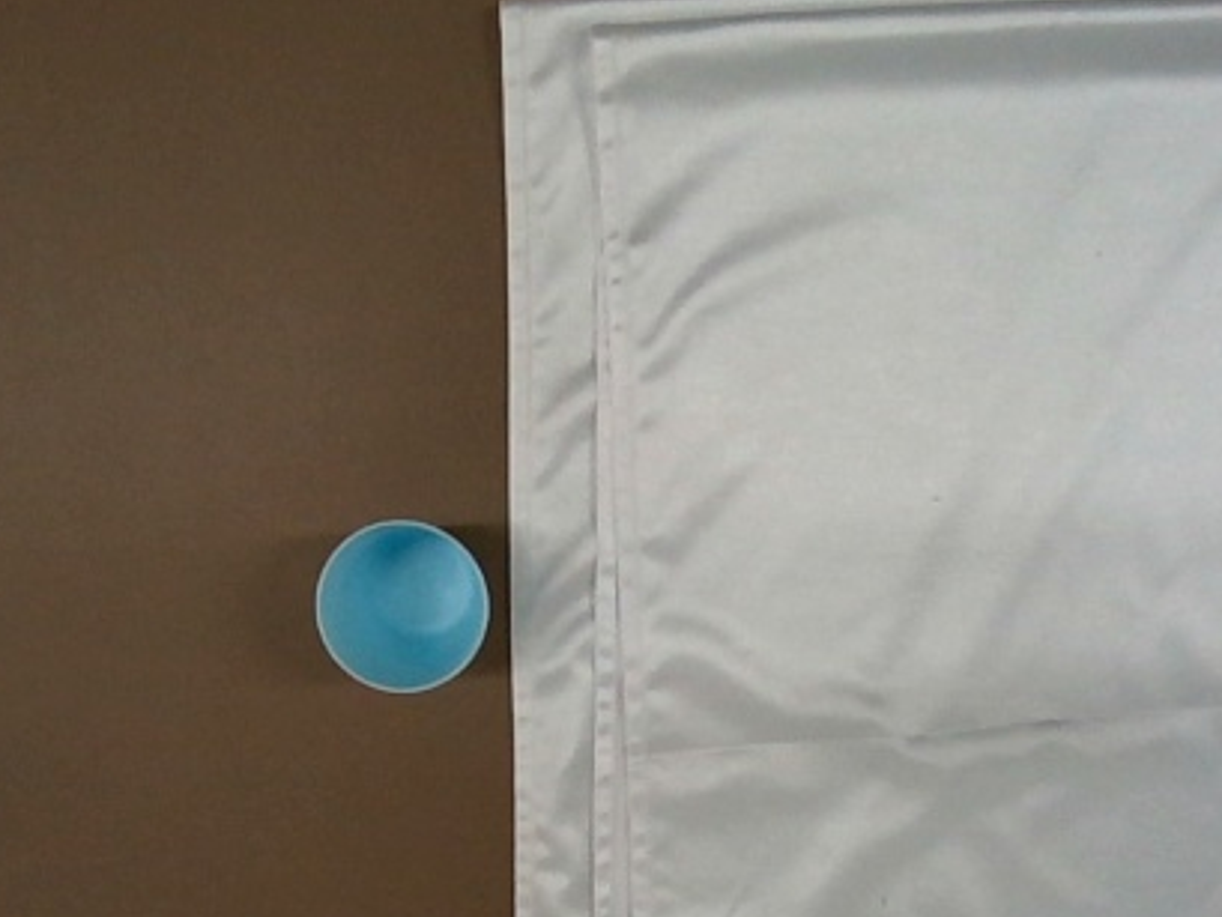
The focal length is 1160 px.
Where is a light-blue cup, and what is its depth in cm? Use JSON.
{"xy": [401, 598], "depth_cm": 59.5}
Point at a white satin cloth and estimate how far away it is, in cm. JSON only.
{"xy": [999, 350], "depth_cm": 57.3}
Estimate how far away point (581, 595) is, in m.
0.593
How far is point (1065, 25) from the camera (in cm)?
54.8
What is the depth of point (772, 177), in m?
0.562
